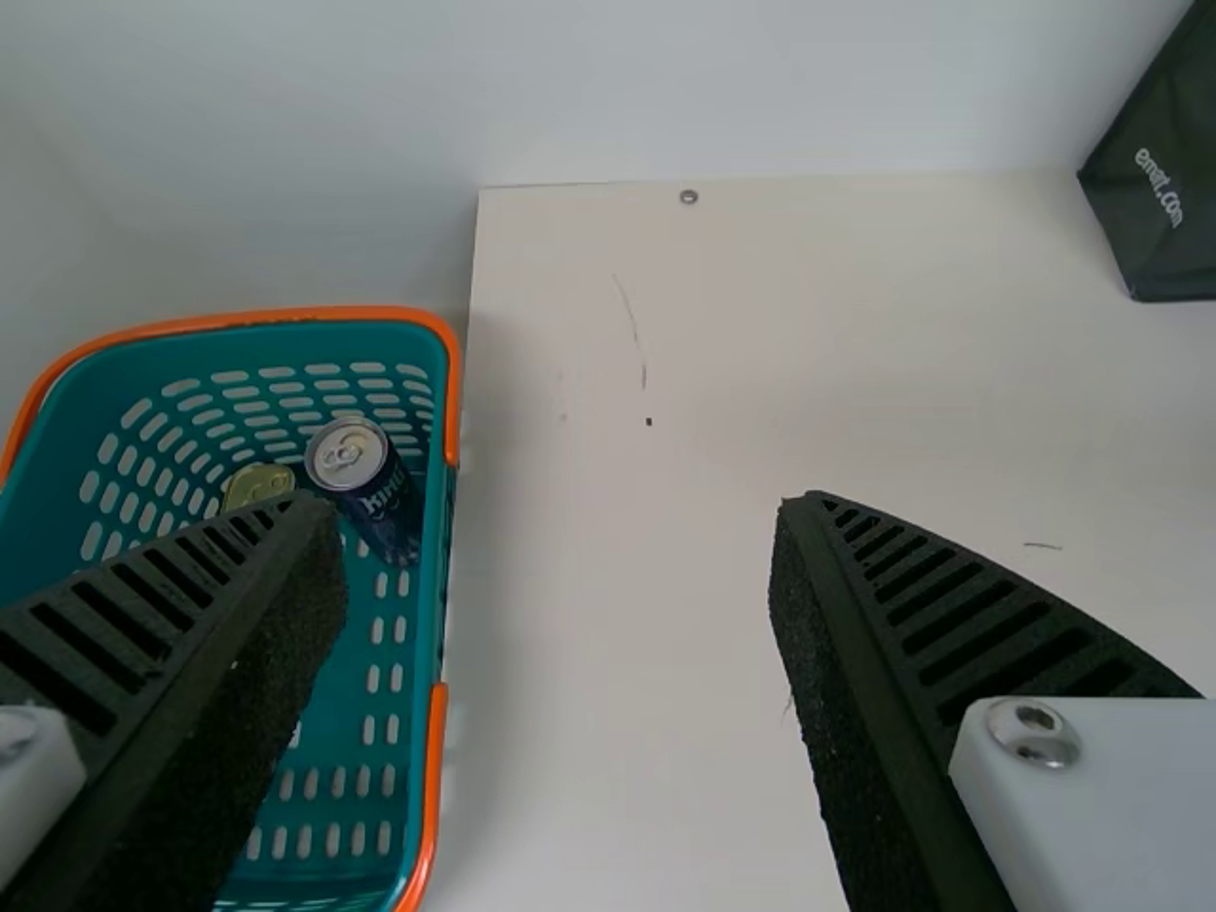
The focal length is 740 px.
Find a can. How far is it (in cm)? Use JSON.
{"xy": [255, 483], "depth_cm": 59.9}
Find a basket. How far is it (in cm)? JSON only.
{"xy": [133, 432], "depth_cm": 52.2}
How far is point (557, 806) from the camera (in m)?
0.398
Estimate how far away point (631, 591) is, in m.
0.451
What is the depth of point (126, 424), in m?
0.517
